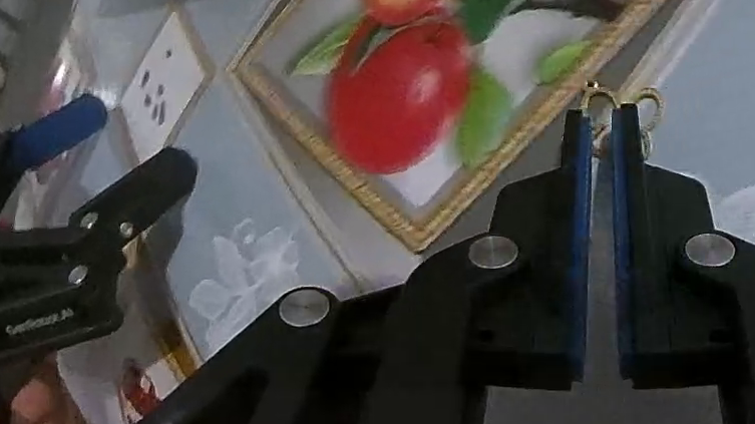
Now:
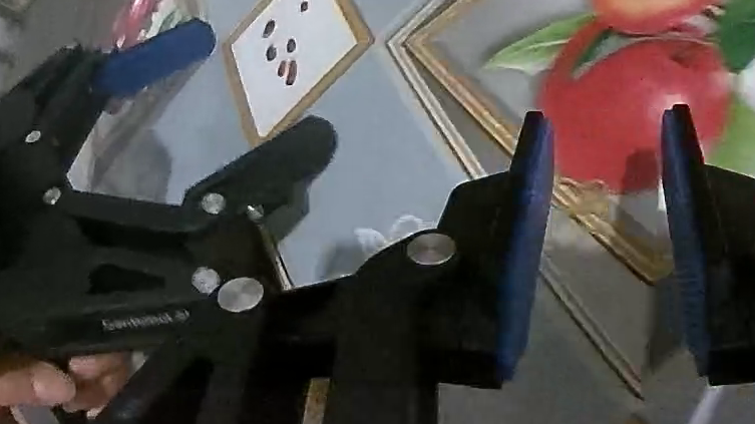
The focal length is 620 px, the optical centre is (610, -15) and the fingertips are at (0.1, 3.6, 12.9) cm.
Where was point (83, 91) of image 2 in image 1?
[0, 159]
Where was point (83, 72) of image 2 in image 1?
[0, 144]
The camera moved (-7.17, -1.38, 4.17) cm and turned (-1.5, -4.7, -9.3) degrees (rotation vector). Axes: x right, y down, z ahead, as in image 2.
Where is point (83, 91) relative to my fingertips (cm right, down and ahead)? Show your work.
Same point in image 1: (0, 159)
Lens distortion: too large to triangulate
Estimated depth ≈ 14.4 cm
Right of the camera ≈ -17.1 cm
Down from the camera ≈ 3.4 cm
Offset = (right, down, depth) - fingertips = (-17.1, 3.4, 14.4) - (0.1, 3.6, 12.9) = (-17.2, -0.2, 1.5) cm
Would the fingertips close on that exact spot? no
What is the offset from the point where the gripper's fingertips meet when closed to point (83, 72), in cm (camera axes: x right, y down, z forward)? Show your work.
Same point in image 1: (0, 144)
Lens distortion: too large to triangulate
Estimated depth ≈ 14.8 cm
Right of the camera ≈ -17.4 cm
Down from the camera ≈ 2.9 cm
Offset = (right, down, depth) - fingertips = (-17.4, 2.9, 14.8) - (0.1, 3.6, 12.9) = (-17.5, -0.7, 1.9) cm
Would the fingertips close on that exact spot? no
